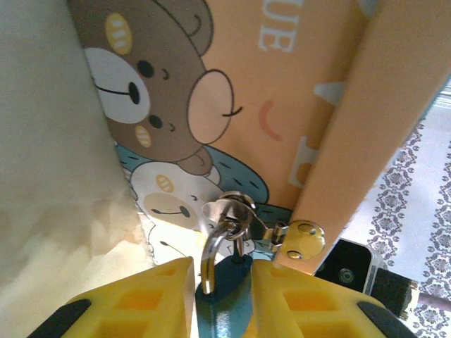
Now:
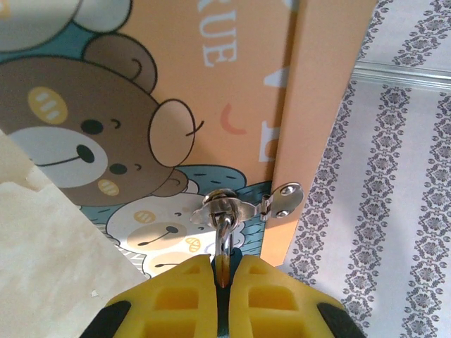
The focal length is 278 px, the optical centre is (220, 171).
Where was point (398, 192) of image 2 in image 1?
[411, 207]
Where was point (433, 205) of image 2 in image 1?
[445, 223]
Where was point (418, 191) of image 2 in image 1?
[431, 207]
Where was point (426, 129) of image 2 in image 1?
[441, 146]
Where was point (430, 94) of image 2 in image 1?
[446, 112]
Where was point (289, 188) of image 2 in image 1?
moved
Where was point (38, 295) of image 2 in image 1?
out of view
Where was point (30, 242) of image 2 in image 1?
hidden
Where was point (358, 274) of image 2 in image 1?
hidden
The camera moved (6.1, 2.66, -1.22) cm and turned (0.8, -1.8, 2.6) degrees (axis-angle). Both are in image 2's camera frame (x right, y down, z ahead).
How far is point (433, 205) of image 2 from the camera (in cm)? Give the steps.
Match in image 1: (445, 223)
Lens distortion: small
Without the rotation = (445, 223) rotated by (-0.8, 1.8, -2.6) degrees = (463, 218)
Shift in x = 463 − 433 = 30 px
Pixels from centre = 463 − 220 = 243 px
Depth = (focal length × move right − pixels from centre × move ahead) ÷ shift = (278 × 6.1 − 243 × (-1.22)) ÷ 30 = (1695.8 − (-296.46)) ÷ 30 = 1992.26 ÷ 30 = 66.4 cm
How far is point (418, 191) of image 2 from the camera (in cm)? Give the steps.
Match in image 1: (431, 207)
Lens distortion: small
Without the rotation = (431, 207) rotated by (-0.8, 1.8, -2.6) degrees = (447, 202)
Shift in x = 447 − 418 = 29 px
Pixels from centre = 447 − 220 = 227 px
Depth = (focal length × move right − pixels from centre × move ahead) ÷ shift = (278 × 6.1 − 227 × (-1.22)) ÷ 29 = (1695.8 − (-276.94)) ÷ 29 = 1972.74 ÷ 29 = 68.0 cm
